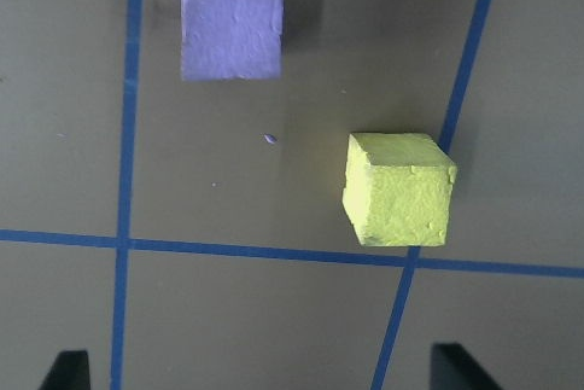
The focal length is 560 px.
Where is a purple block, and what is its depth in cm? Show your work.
Location: (231, 7)
Opposite edges: (182, 25), (281, 25)
Span in the image = 281 - 182 = 99 px
True span: about 5.9 cm
Distance = focal length * true span / span in the image = 560 * 5.9 / 99 = 33.4 cm
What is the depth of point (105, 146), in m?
0.424
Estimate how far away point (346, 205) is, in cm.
43.1
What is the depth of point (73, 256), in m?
0.461
